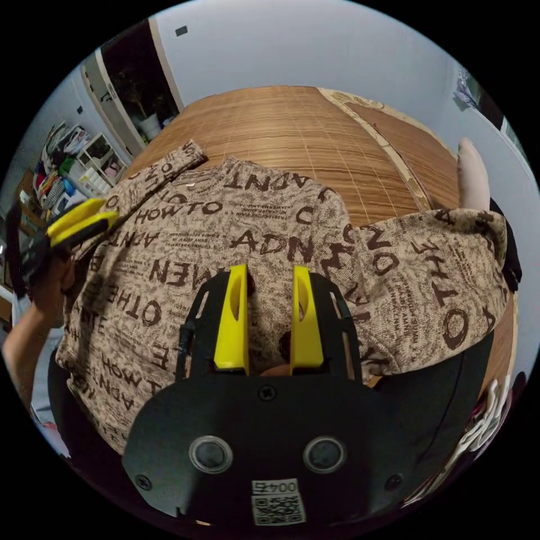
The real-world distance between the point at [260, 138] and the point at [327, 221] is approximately 33 cm.
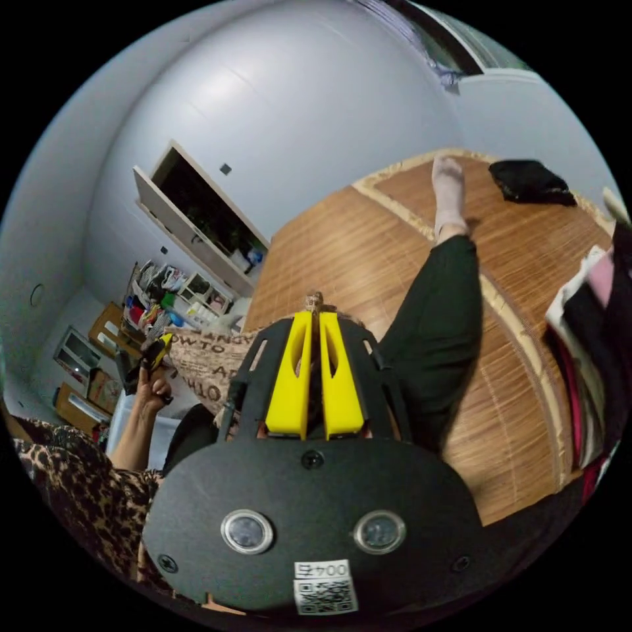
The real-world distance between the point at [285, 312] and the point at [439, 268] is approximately 59 cm.
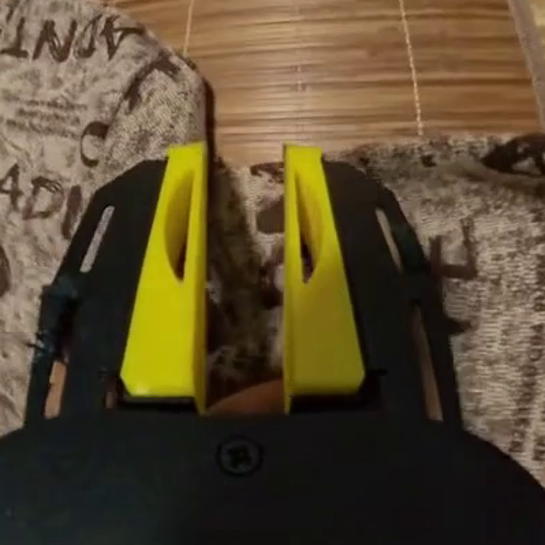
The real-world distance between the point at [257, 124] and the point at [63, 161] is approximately 14 cm.
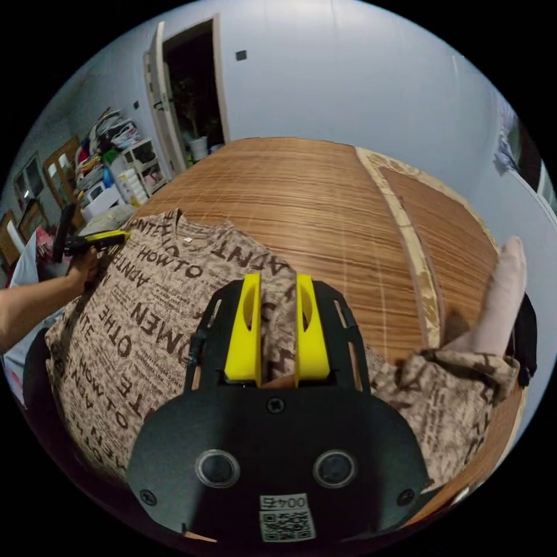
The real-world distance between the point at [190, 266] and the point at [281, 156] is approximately 71 cm.
